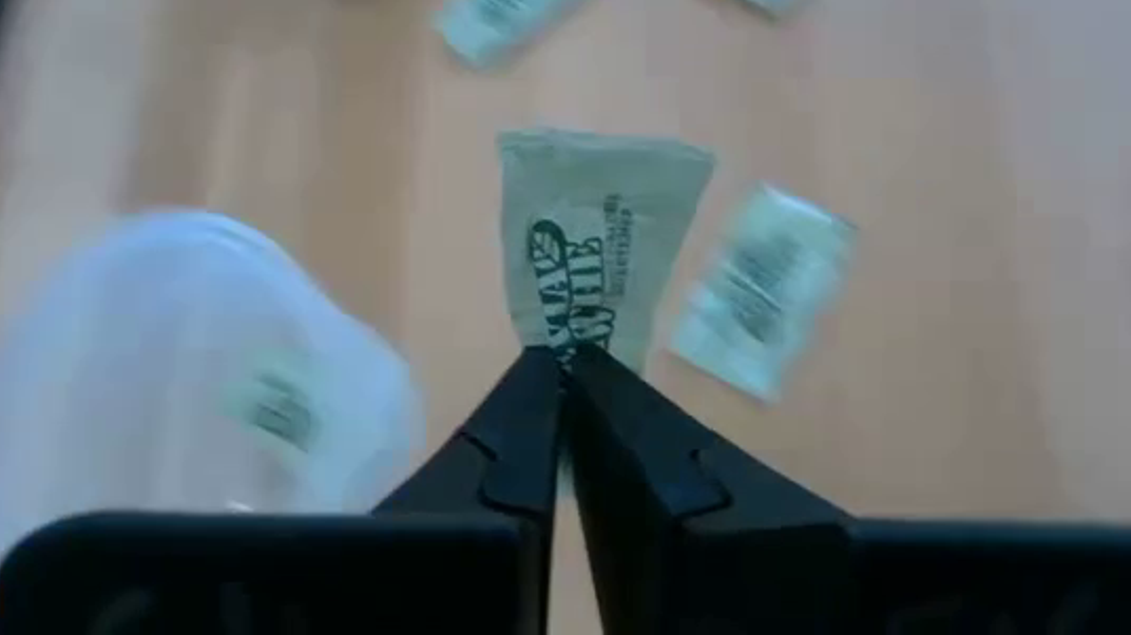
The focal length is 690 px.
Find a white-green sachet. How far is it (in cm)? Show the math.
Position in the image: (600, 190)
Endpoints: (502, 240), (674, 256)
Size in the image = √((674 - 502)² + (256 - 240)²) = 173 px
Real size ≈ 2.7 cm
Depth = focal length × real size / size in the image = 690 × 2.7 / 173 = 10.8 cm
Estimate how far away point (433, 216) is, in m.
0.25
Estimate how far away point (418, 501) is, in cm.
6.1
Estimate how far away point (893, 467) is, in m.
0.19
